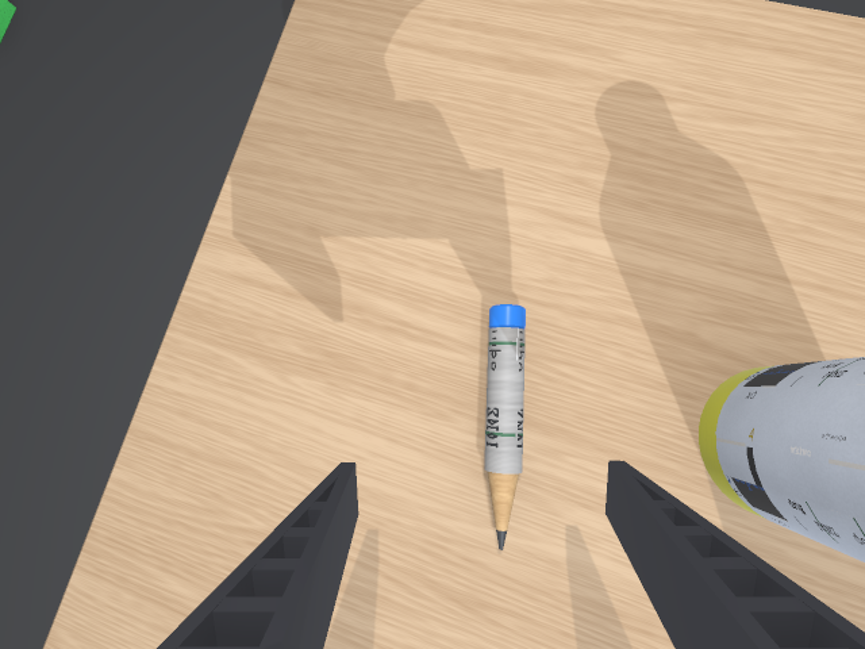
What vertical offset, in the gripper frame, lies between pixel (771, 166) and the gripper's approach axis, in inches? 3.8 up
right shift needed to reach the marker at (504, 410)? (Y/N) Y.
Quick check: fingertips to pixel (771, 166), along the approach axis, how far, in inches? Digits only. 4.1
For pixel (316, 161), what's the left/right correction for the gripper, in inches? 2.9 left
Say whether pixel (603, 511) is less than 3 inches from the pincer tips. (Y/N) N.
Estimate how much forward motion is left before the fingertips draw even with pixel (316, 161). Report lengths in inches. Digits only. 4.9
